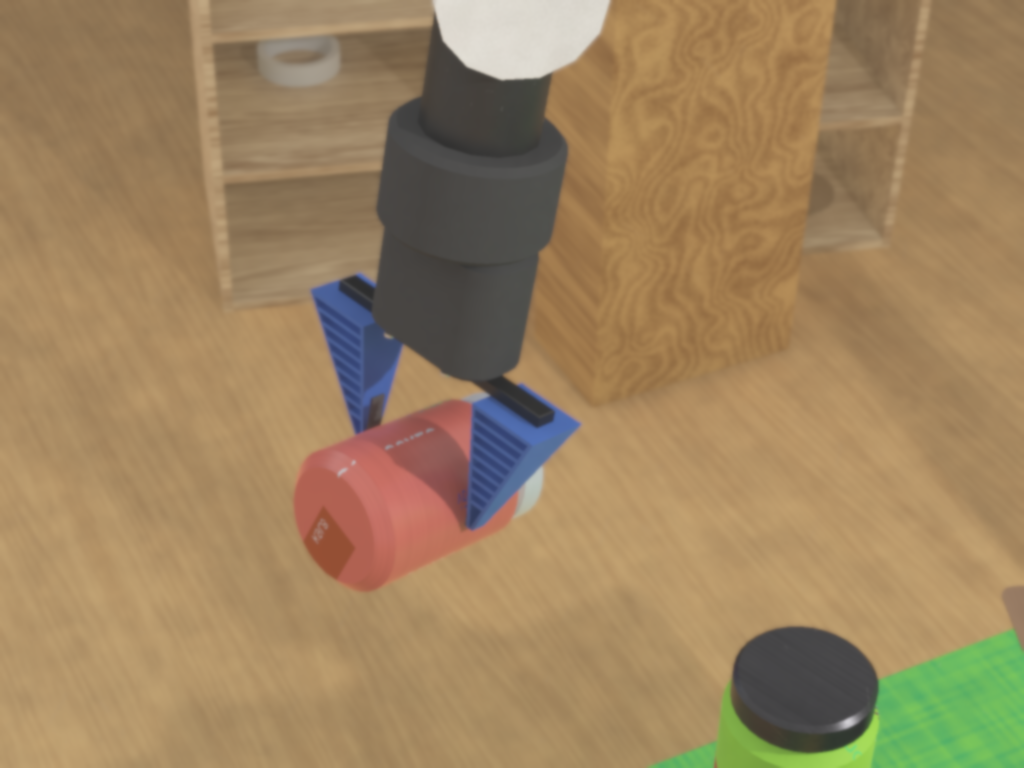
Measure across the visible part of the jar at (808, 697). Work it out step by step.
Real span ≈ 6.0 cm
Endpoints: (723, 697), (877, 697)
Span in the image = 877 - 723 = 154 px
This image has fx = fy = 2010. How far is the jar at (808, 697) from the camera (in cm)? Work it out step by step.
Depth = focal length * real span / span in the image = 2010 * 6.0 / 154 = 78.3 cm
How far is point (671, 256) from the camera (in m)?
2.00
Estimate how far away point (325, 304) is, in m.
0.87
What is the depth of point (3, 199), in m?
2.37
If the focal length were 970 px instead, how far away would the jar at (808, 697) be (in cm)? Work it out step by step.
Depth = focal length * real span / span in the image = 970 * 6.0 / 154 = 37.8 cm
